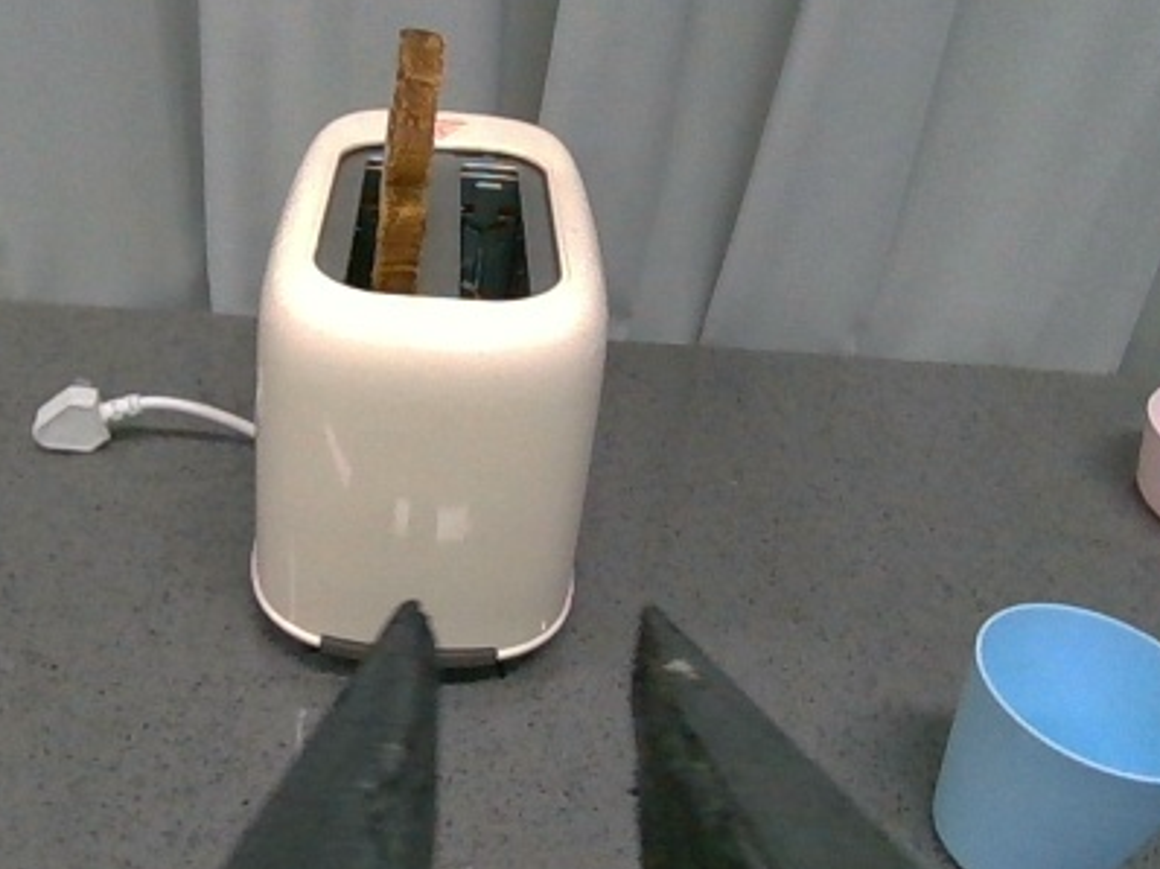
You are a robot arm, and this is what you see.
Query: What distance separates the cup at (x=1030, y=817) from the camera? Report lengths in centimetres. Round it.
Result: 37 cm.
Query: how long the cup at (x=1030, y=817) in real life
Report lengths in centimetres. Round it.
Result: 10 cm.
